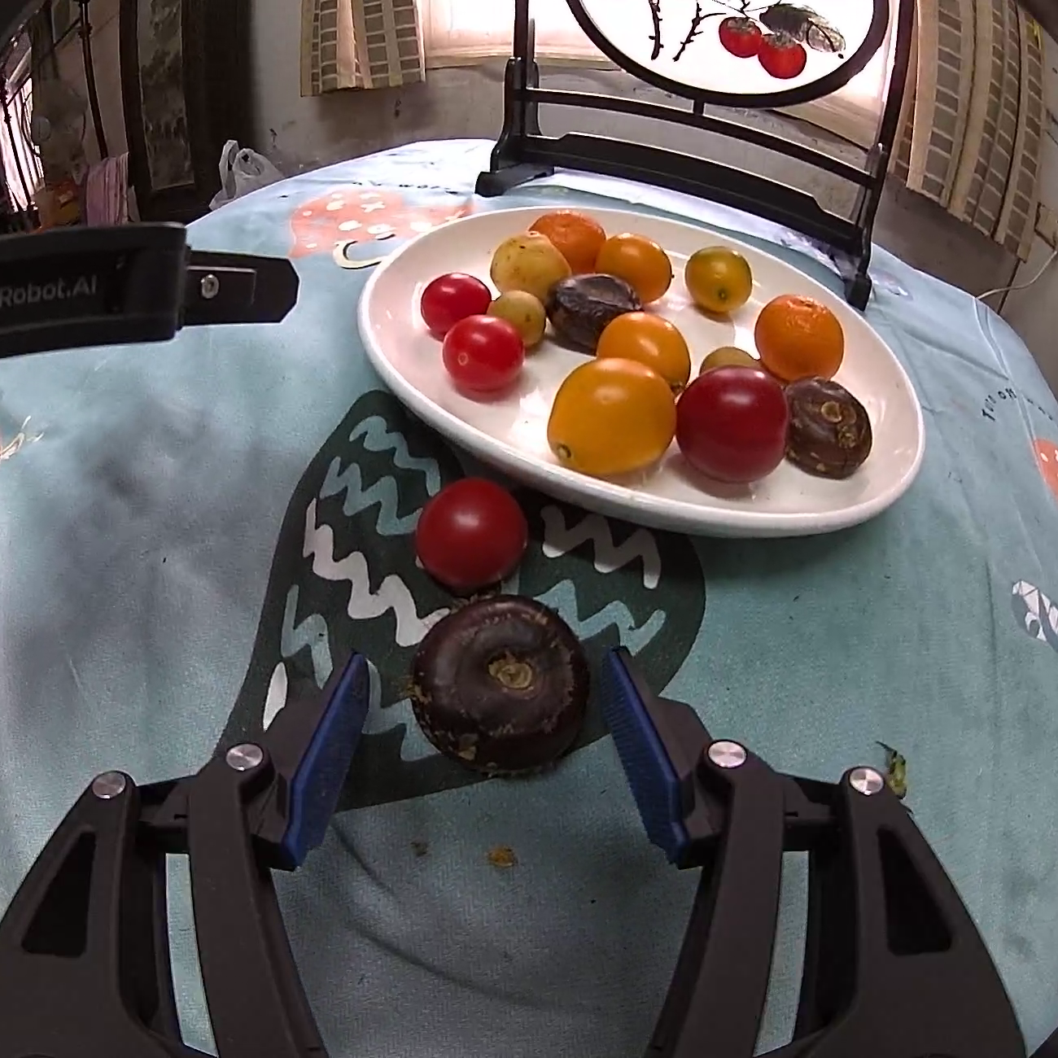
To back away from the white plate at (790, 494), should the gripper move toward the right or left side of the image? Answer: left
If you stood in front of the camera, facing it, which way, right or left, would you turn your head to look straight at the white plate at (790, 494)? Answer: left
